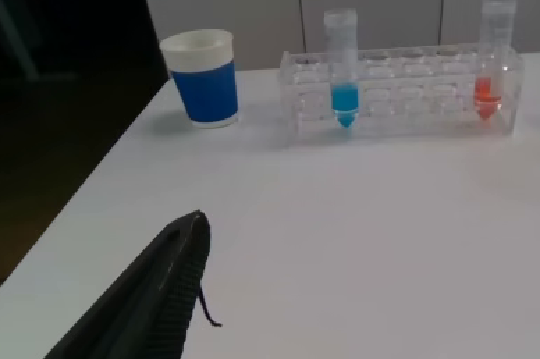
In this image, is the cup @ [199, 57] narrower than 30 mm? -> No
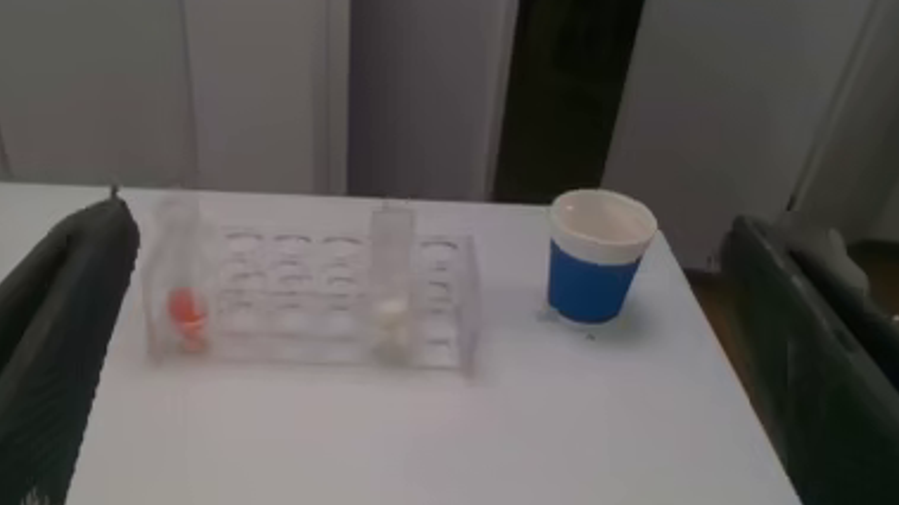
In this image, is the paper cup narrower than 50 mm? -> No
